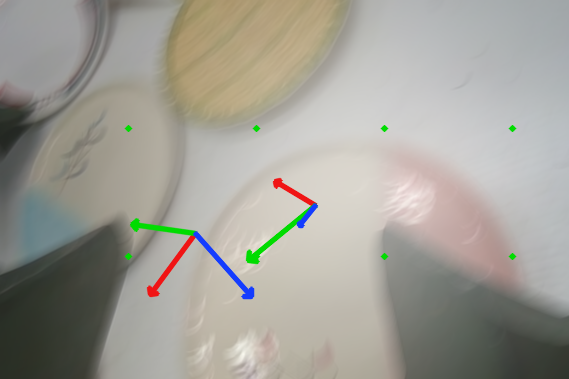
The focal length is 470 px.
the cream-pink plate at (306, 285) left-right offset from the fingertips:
right: 3 cm
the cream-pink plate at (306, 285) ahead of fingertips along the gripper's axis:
5 cm
